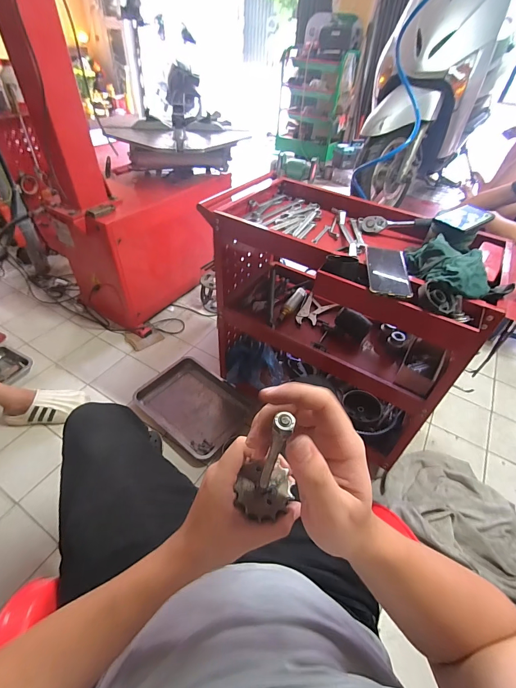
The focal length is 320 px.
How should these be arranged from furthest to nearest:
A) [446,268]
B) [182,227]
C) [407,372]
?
[182,227] > [407,372] > [446,268]

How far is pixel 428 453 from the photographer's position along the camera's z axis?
1.098 meters

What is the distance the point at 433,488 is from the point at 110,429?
37.17 inches

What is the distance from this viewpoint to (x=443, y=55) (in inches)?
44.41

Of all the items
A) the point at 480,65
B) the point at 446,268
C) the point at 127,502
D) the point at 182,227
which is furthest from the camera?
the point at 182,227

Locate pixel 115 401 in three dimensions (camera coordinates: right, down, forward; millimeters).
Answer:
(-545, 220, 1231)

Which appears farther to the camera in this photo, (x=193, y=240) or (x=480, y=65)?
(x=193, y=240)

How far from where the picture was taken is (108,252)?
1.208m

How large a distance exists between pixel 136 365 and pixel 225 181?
0.949 meters

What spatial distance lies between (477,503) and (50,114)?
1673mm

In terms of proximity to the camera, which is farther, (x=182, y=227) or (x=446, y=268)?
(x=182, y=227)

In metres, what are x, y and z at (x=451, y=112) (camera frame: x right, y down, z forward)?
(0.745, -0.895, 1.241)

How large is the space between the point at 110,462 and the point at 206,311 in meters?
1.125

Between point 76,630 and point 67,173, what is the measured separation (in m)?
1.187

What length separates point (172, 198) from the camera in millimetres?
1499

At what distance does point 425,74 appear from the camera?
1.155m

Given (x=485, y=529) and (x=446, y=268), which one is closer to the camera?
(x=446, y=268)

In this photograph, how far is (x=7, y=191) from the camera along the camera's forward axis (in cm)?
138.4

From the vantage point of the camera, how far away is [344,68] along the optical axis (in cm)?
221.8

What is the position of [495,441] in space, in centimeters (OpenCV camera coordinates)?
(83.4, 34.2, 113.0)

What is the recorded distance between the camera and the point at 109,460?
512 millimetres

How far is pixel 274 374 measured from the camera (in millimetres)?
1127

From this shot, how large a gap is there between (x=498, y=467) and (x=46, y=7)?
1.825 meters
